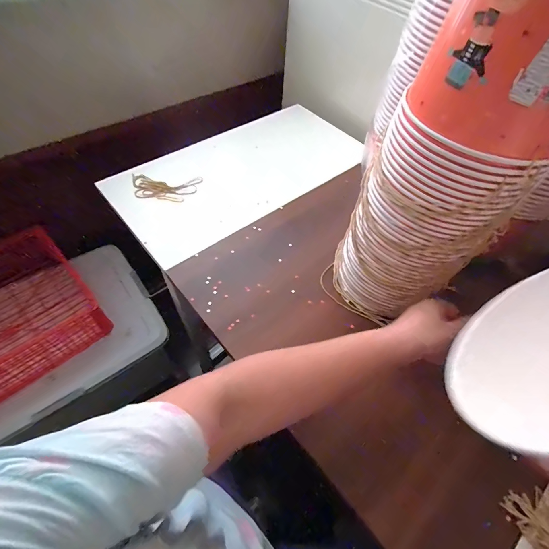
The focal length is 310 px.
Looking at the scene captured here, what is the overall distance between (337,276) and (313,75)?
2.662ft

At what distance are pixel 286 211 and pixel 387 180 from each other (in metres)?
0.288

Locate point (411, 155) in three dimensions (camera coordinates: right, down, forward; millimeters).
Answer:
(143, -124, 326)

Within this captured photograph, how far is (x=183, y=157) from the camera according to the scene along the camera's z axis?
72.4 cm

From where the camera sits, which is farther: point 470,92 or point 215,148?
point 215,148

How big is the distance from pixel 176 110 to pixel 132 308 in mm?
609

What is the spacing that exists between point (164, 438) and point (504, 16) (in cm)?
39.9

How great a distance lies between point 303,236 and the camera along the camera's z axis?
59.0cm

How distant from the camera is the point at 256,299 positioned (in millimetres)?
509

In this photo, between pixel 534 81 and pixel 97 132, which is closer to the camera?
pixel 534 81

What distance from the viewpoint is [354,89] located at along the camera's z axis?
1077mm

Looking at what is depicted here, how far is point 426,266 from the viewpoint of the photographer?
1.326 ft

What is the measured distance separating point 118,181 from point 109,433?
0.556 m

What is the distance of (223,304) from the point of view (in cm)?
50.2

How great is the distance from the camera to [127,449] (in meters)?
0.224

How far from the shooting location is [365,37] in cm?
96.7

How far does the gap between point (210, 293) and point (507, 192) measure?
40.2cm

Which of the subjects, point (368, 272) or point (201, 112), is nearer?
point (368, 272)

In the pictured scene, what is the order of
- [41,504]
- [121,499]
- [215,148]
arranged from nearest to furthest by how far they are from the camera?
[41,504]
[121,499]
[215,148]

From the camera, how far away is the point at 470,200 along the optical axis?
313mm

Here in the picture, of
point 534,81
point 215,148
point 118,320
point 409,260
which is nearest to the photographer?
point 534,81

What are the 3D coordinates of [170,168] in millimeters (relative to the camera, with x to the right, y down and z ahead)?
(-237, -242, 714)

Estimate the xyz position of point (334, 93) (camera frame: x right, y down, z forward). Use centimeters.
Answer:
(20.7, -62.1, 107.8)
